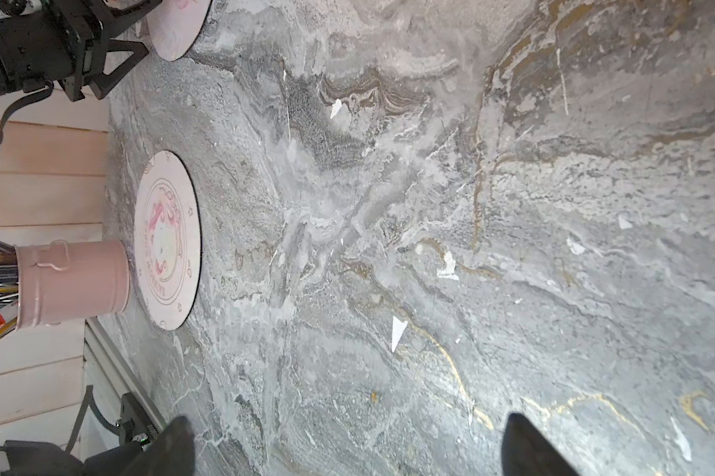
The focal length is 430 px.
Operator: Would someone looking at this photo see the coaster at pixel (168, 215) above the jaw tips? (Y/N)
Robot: Y
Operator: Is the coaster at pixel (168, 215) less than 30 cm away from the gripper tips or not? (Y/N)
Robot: N
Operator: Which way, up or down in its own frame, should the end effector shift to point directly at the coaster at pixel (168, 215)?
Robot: down
